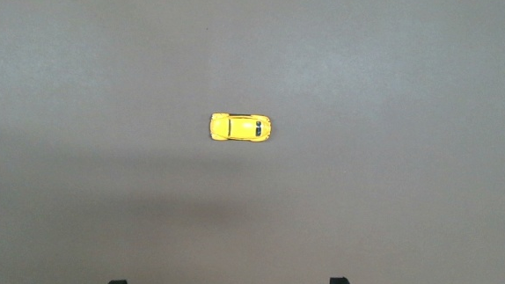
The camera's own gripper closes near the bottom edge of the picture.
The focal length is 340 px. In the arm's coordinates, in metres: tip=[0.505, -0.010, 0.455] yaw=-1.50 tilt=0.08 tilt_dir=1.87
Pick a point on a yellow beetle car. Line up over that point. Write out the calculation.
Yellow beetle car: at (228, 127)
Spot straight below the gripper: (265, 157)
Gap right in the image ~ -0.062 m
Gap up in the image ~ 0.059 m
Image right, in the arm's axes = (cos(yaw), sin(yaw)) = (cos(-1.50), sin(-1.50)) = (0.071, -0.997)
Image up, in the arm's axes = (-sin(yaw), cos(yaw)) = (0.997, 0.071)
Move = gap right * image right + gap up * image up = -0.062 * (0.071, -0.997) + 0.059 * (0.997, 0.071) = (0.054, 0.066) m
Goal = tip + move = (0.505, -0.010) + (0.054, 0.066) = (0.559, 0.056) m
Length of the move = sqrt(0.054**2 + 0.066**2) = 0.085 m
Lined up already (within 0.02 m)? 0.085 >= 0.02, so no
